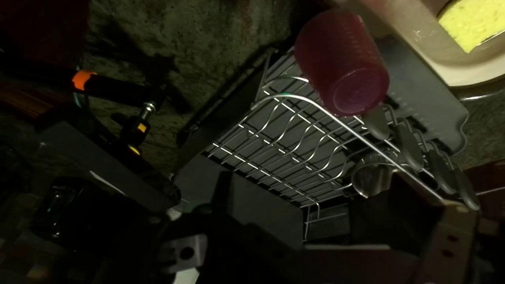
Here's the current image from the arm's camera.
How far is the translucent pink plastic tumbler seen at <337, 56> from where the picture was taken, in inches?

roughly 9.5 inches

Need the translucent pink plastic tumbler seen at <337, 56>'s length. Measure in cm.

roughly 10.1 centimetres

